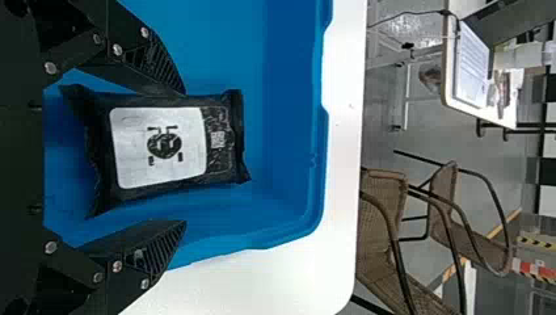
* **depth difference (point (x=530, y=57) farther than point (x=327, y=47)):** 0.7 m.
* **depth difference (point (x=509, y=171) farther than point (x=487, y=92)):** 4.3 m.
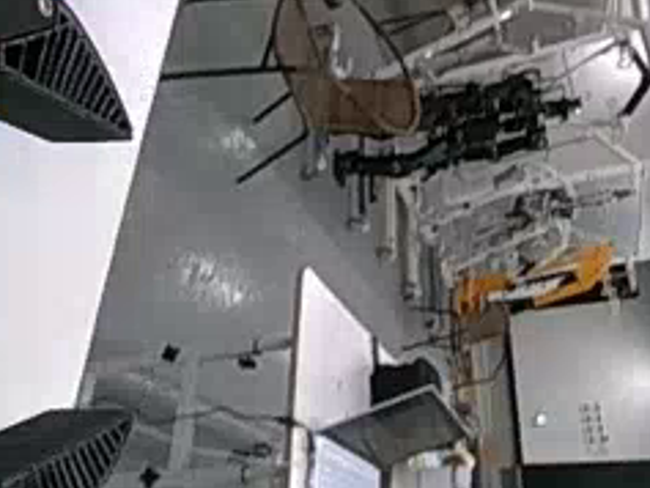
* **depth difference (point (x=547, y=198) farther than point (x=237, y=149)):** 1.5 m.
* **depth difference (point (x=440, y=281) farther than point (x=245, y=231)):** 3.3 m.
